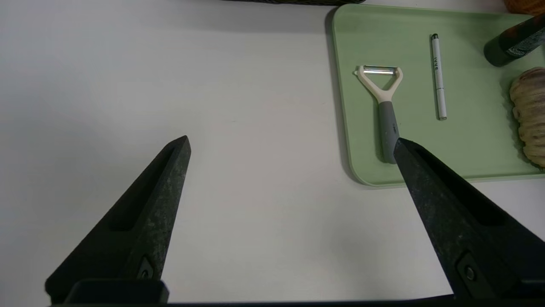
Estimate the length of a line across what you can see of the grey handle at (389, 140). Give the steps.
Physical size ≈ 8.5 cm
Endpoints: (387, 101), (391, 163)
Size in the image = sqrt((391 - 387)^2 + (163 - 101)^2) = 62 px
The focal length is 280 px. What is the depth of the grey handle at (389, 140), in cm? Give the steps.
Depth = focal length * physical size / size in the image = 280 * 8.5 / 62 = 38.4 cm
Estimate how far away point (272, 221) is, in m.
0.330
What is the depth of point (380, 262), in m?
0.341
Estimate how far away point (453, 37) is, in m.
0.432
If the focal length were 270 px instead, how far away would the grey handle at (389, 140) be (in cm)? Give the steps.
Depth = focal length * physical size / size in the image = 270 * 8.5 / 62 = 37.0 cm
